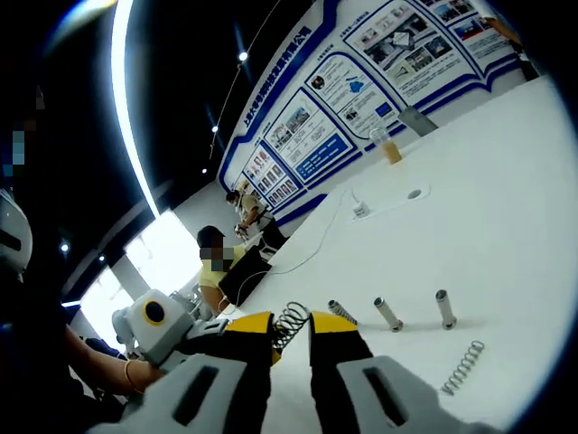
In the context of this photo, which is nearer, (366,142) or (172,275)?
(366,142)

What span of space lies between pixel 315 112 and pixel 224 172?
10.085 ft

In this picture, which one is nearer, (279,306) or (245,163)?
(279,306)

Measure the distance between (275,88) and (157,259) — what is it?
14.494 feet

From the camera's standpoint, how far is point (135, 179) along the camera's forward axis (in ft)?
8.534

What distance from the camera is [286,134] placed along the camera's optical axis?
263.3 centimetres

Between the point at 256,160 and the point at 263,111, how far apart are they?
1.062 meters

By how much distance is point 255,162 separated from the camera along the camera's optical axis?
3.498 m

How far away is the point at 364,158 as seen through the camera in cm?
218.9

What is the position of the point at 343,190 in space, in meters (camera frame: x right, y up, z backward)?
(0.288, 0.186, -1.030)

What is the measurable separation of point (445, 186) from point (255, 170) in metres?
3.646

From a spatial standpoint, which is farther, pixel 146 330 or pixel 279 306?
pixel 279 306

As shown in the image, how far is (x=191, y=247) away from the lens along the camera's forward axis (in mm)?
4263

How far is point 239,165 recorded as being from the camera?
384.5cm

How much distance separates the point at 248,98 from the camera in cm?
251.3

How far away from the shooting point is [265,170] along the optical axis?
3487 mm

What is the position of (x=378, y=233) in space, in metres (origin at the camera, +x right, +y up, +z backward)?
(0.196, -0.023, -0.400)

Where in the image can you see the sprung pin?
(341,312)
